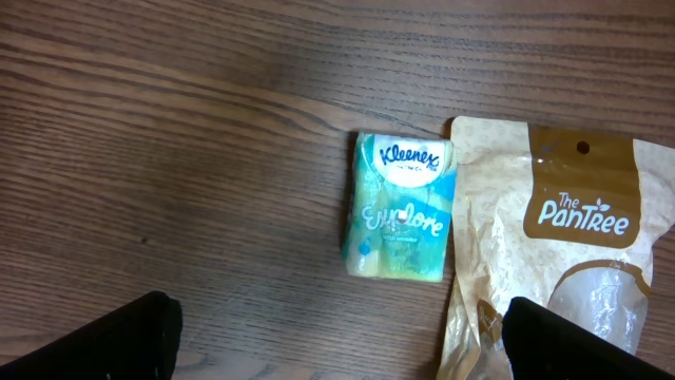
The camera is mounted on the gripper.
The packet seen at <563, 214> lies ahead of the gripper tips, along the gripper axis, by 9 centimetres.
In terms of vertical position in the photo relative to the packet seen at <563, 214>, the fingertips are further down.
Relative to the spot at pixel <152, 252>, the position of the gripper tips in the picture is lower.
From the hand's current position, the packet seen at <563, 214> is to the right.
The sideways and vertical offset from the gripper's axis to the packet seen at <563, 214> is 12 centimetres right and 2 centimetres down.
